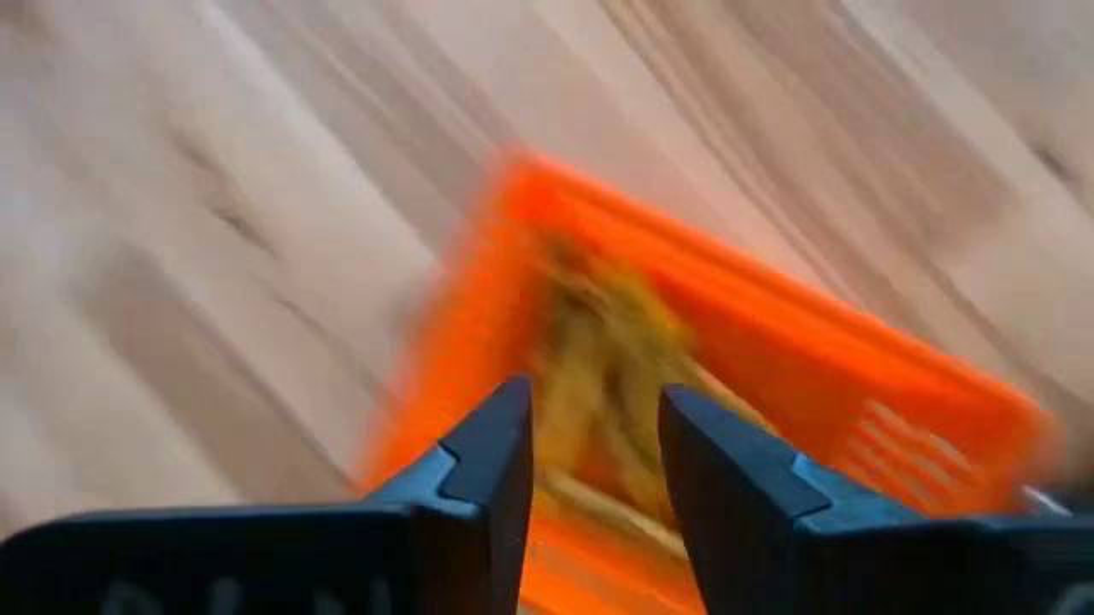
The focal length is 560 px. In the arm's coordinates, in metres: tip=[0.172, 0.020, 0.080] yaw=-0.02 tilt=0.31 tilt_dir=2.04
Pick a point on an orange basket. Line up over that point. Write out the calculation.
Orange basket: pixel (597, 357)
Where the gripper would land: (624, 343)
Gap right in the picture ~ -0.009 m
Gap up in the picture ~ -0.005 m
Picture right, in the arm's axes = (cos(yaw), sin(yaw)) = (cos(-0.02), sin(-0.02)) = (1.000, -0.020)
Picture up, in the arm's axes = (-sin(yaw), cos(yaw)) = (0.020, 1.000)
Move = gap right * picture right + gap up * picture up = -0.009 * (1.000, -0.020) + (-0.005) * (0.020, 1.000) = (-0.009, -0.005) m
Target = tip + move = (0.172, 0.020) + (-0.009, -0.005) = (0.163, 0.015) m
Length of the move = sqrt((-0.009)**2 + (-0.005)**2) = 0.010 m
Lined up to begin with (within 0.02 m)? 0.010 < 0.02, so yes
